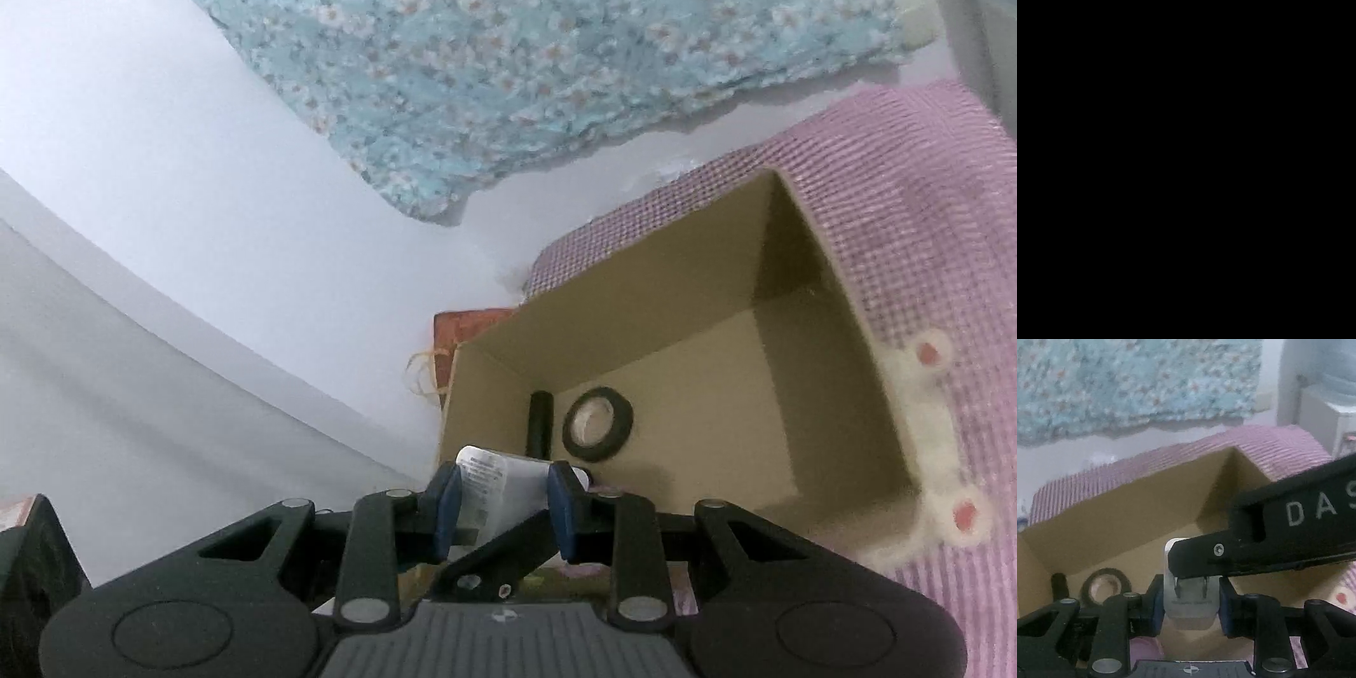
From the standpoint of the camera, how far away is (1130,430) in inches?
38.33

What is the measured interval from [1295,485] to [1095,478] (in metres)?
0.491

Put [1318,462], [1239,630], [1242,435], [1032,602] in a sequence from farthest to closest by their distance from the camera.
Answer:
[1242,435]
[1318,462]
[1032,602]
[1239,630]

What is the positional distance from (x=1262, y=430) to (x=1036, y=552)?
45.4 centimetres

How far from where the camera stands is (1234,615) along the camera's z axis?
0.101 metres

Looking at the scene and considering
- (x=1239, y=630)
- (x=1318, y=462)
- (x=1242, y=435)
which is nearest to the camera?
(x=1239, y=630)

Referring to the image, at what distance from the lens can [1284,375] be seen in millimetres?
975

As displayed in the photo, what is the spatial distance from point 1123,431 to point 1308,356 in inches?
29.94

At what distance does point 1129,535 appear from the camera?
1.212ft

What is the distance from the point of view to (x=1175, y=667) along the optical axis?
0.204 feet

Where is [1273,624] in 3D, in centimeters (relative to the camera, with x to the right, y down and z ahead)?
(2.7, 3.6, 8.3)

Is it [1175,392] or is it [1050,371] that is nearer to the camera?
[1050,371]

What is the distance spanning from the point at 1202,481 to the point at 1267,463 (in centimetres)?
16.9

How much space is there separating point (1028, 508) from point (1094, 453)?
13.19 inches

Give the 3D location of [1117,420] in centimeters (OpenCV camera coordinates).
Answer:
(-23.2, -29.3, 91.2)

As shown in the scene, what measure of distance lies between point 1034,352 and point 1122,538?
0.691m

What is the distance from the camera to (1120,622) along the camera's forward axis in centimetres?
8.6

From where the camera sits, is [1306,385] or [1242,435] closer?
[1242,435]

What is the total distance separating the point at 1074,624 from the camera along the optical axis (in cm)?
8.6

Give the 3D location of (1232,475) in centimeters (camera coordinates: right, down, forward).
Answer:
(6.2, -4.5, 38.1)

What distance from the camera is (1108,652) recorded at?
0.222 ft

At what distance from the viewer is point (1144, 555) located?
37.7 centimetres

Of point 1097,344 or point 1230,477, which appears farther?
point 1097,344
